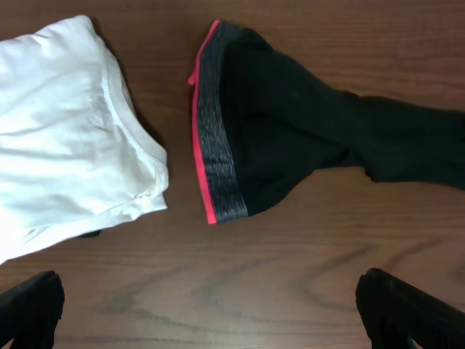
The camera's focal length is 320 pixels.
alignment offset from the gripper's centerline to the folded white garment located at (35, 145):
left by 168 mm, then down by 35 mm
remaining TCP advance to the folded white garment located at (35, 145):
211 mm
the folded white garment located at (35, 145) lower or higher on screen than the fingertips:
higher
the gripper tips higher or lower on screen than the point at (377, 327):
higher
